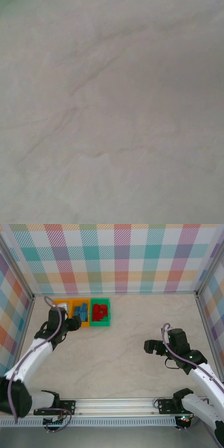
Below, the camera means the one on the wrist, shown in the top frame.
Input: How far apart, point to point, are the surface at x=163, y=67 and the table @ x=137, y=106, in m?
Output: ~0.045 m
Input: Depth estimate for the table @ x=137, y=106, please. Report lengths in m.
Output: ~0.276 m
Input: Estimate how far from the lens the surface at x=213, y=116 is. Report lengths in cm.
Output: ~24.9 cm
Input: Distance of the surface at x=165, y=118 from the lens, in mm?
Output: ~264 mm
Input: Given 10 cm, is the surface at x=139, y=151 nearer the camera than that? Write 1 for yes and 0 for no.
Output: 0
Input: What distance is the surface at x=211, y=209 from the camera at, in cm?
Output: ~23.4 cm
